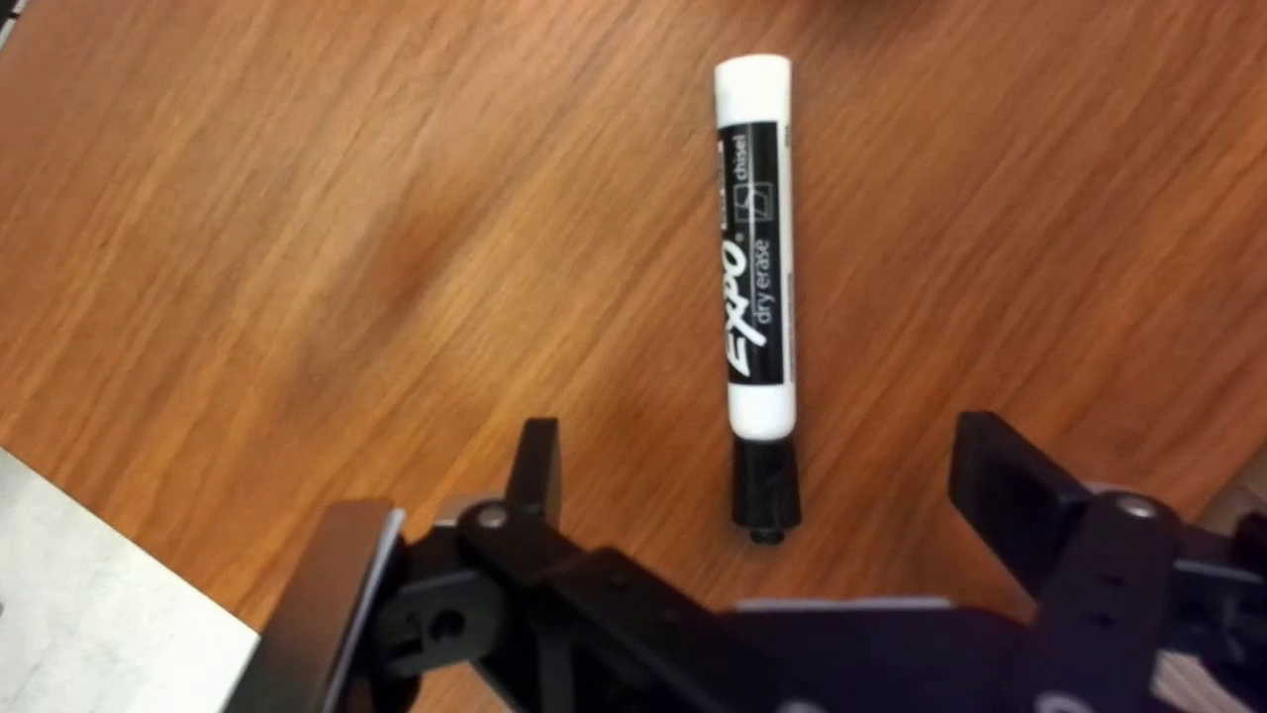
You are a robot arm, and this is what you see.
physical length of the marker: 5 inches
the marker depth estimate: 7 inches
